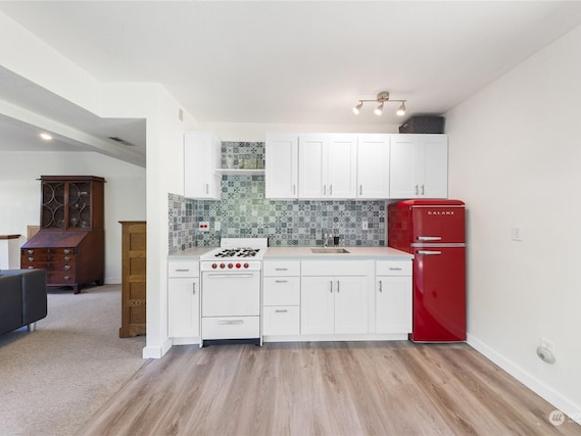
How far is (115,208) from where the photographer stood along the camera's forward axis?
16.6 feet

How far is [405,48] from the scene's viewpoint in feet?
5.88

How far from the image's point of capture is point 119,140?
3.33m

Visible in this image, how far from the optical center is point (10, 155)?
16.5 ft

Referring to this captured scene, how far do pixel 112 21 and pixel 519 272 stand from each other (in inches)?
137

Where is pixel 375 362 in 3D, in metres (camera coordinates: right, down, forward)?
(0.78, 1.33, 2.24)

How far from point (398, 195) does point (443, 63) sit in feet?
4.44

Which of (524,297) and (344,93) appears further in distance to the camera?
(344,93)

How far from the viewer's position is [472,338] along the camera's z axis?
2466mm

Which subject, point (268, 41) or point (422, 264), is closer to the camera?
point (268, 41)

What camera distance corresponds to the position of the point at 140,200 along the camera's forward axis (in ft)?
16.5

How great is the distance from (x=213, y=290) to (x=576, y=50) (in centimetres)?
337

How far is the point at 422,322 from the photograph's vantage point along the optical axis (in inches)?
99.2

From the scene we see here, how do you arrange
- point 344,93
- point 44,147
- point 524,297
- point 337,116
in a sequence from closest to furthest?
point 524,297
point 344,93
point 337,116
point 44,147

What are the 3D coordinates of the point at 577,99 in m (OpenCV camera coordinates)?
(1.89, -0.78, 1.56)

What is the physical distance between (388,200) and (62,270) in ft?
18.0

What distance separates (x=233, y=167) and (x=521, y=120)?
2.96 meters

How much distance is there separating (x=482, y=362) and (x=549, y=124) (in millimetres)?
2069

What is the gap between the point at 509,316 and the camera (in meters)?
2.06

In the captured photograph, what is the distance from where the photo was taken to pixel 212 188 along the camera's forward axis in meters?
2.96

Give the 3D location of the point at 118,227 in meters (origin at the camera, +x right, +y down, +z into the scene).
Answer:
(-3.42, 0.18, 5.04)

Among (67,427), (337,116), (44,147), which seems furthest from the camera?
(44,147)

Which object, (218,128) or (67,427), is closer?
(67,427)
